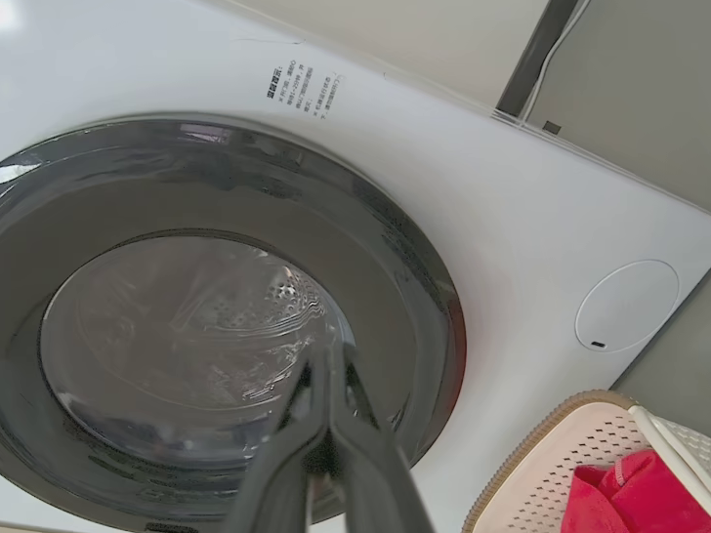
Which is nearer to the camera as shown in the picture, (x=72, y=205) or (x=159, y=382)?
(x=72, y=205)

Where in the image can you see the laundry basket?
(538, 519)

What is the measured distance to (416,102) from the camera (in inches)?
12.80

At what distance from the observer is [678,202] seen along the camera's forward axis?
1.271 feet

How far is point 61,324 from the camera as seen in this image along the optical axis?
0.400m

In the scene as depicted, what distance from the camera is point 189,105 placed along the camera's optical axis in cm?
31.1

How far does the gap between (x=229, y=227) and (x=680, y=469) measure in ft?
1.154

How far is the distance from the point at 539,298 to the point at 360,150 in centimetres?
20.1

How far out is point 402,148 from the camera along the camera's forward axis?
338 mm

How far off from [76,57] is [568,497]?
527 millimetres

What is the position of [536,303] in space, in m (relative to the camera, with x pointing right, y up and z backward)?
(0.152, -0.032, -0.416)

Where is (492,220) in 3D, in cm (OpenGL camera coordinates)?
(10.4, 3.4, -37.3)

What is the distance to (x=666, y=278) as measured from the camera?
0.416 meters

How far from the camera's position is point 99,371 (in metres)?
0.445

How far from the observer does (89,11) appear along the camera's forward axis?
280 mm

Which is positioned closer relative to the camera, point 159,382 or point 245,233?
point 245,233

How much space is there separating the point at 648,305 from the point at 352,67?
0.321 metres
